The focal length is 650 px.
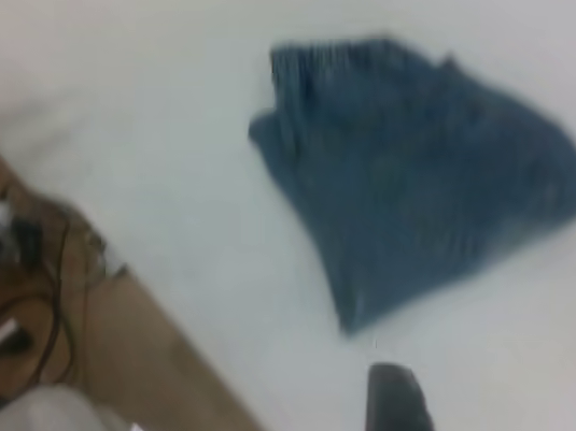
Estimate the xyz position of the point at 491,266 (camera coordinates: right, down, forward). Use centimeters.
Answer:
(18.2, 4.6, 59.6)

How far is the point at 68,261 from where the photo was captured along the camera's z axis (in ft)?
5.349

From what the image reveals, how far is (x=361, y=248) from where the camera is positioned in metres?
0.554

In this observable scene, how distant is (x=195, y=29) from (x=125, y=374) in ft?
3.323

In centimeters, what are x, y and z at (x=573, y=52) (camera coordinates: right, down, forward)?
(29.2, -16.8, 69.1)

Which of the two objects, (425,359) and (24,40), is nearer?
(425,359)

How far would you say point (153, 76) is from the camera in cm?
70.3

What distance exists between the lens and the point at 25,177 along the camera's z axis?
2.161 ft

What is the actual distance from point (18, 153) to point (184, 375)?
37.02 inches

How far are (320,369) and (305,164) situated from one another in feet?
0.603

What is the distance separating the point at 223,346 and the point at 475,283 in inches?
9.12

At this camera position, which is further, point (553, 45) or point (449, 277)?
point (553, 45)

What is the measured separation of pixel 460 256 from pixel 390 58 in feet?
0.722

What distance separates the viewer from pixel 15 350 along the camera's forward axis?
153.7cm

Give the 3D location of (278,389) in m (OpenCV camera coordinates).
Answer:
(-0.008, 0.150, 0.560)

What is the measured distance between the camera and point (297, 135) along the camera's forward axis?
24.32 inches

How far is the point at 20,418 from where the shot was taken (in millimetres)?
862

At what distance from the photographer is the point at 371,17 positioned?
2.366 ft

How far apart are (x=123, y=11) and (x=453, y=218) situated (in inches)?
17.21

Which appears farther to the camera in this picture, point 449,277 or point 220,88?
point 220,88

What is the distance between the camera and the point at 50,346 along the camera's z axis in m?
1.546
